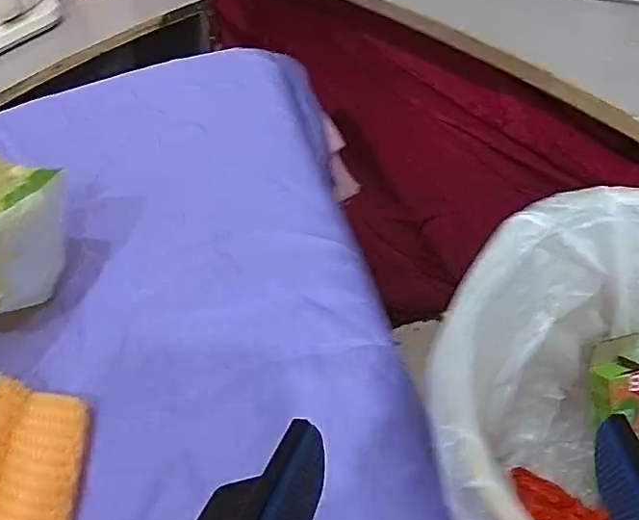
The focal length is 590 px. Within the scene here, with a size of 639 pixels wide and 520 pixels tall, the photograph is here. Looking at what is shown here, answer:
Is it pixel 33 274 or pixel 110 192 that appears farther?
pixel 110 192

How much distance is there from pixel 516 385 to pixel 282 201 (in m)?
0.191

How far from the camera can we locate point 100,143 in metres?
0.432

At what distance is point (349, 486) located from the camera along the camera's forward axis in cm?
24.0

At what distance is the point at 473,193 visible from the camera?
2.118ft

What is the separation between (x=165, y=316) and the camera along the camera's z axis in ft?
1.025

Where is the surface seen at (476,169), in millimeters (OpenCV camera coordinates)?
(166, -98, 613)

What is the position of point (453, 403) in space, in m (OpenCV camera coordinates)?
(0.052, 0.057, 0.227)

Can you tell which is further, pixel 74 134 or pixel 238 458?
pixel 74 134

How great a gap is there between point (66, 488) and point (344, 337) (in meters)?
0.155

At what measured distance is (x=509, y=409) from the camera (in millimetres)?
375

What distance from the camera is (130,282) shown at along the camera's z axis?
33.2cm

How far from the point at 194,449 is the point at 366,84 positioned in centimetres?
53.7

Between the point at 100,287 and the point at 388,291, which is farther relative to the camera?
the point at 388,291

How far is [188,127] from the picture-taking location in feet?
1.425

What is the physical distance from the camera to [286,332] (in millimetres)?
299

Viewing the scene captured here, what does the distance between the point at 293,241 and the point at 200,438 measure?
0.422 ft
